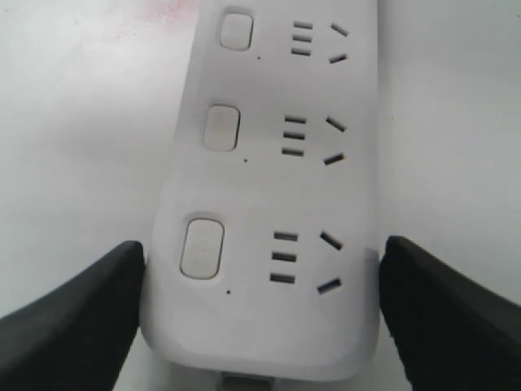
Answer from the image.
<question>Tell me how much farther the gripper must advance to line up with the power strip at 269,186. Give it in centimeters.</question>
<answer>roughly 1.0 cm</answer>
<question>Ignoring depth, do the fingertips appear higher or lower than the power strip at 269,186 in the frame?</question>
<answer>lower</answer>
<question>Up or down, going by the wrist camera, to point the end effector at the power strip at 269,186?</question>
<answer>up</answer>
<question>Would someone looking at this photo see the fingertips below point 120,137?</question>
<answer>yes</answer>
